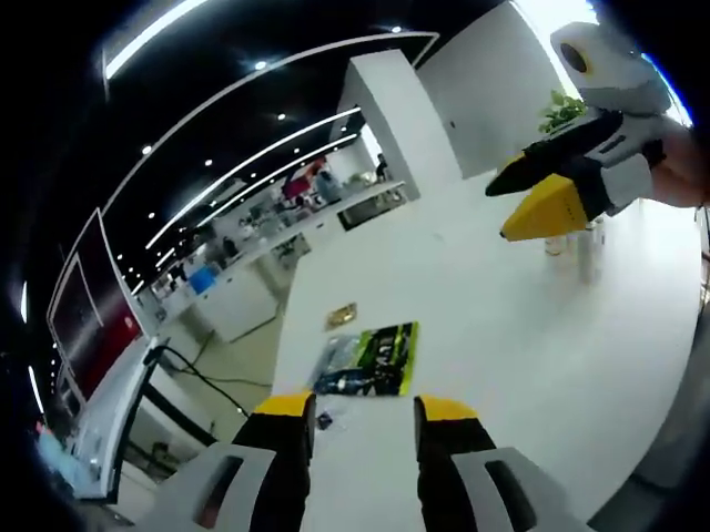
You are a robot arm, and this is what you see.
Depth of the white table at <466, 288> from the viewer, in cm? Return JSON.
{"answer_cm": 35.0}
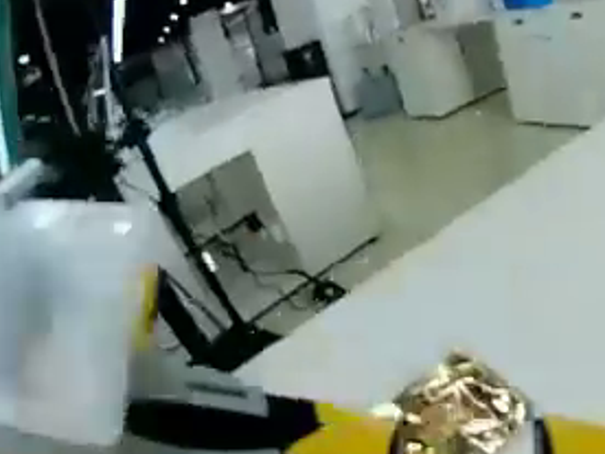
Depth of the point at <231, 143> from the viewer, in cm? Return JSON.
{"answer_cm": 169.0}
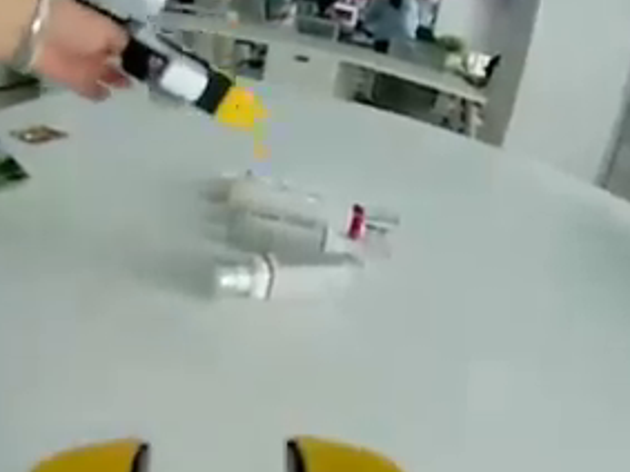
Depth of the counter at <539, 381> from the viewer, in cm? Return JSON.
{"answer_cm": 33.6}
